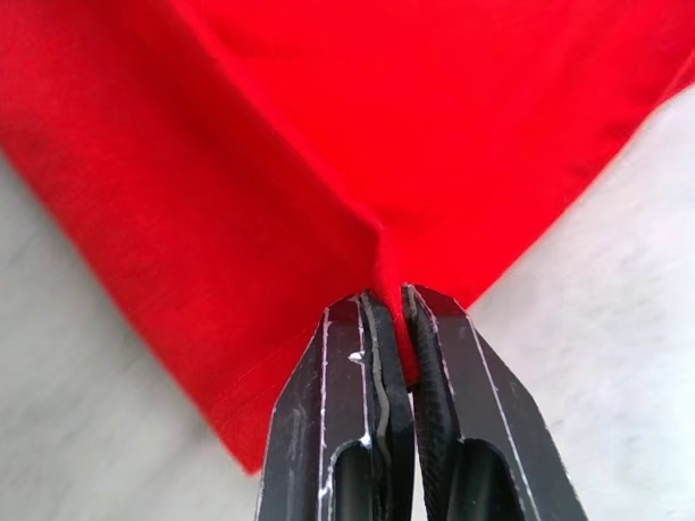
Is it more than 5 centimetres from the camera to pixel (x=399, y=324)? Yes.
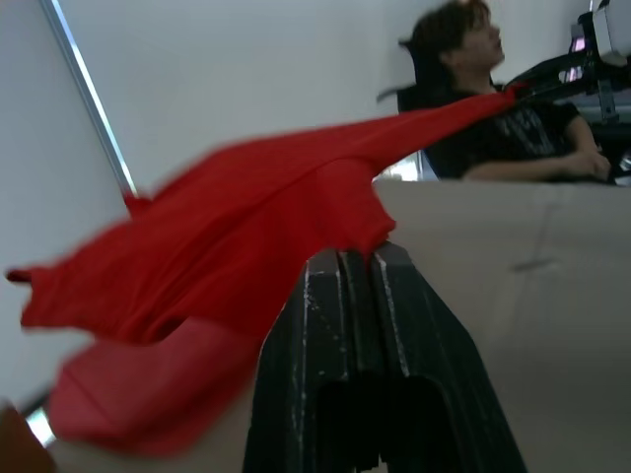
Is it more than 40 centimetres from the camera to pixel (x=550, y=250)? Yes.
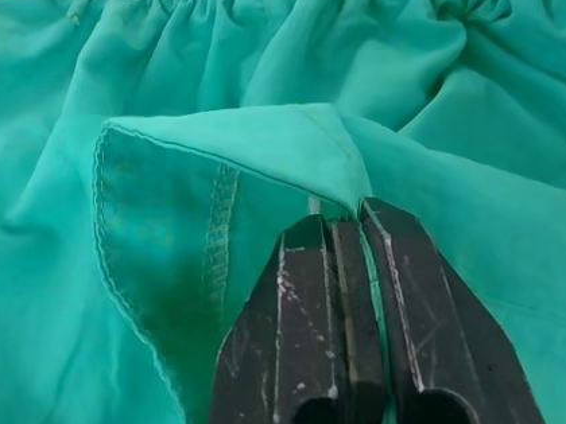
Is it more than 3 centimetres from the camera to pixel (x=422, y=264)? Yes.
